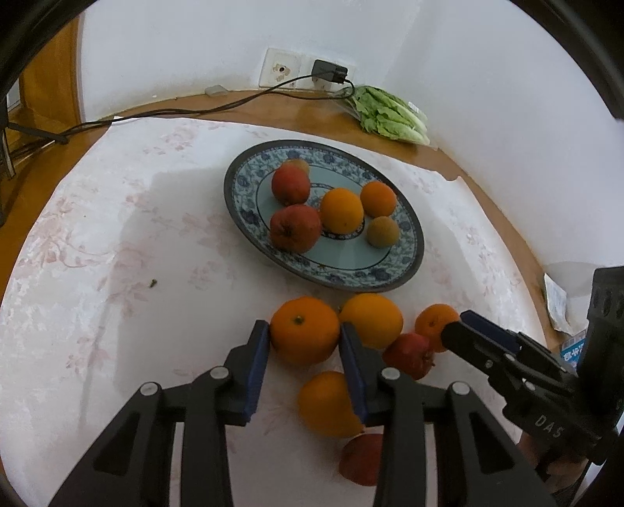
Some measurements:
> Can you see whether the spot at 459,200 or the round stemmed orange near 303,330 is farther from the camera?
spot at 459,200
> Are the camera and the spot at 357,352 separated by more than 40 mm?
Yes
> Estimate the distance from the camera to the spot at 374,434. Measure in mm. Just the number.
97
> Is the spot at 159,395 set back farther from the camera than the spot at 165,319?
No
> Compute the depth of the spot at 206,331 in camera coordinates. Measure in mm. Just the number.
120
